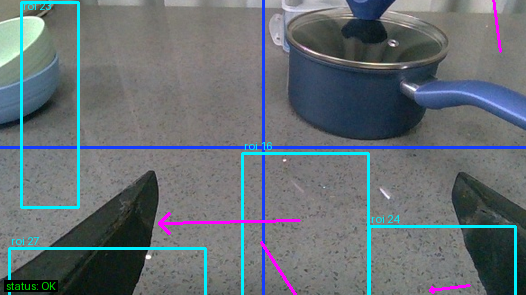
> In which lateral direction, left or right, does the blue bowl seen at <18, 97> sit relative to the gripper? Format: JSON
{"answer": "left"}
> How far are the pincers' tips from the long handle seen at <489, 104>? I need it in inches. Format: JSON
{"answer_in": 8.8}
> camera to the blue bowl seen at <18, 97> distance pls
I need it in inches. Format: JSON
{"answer_in": 14.5}
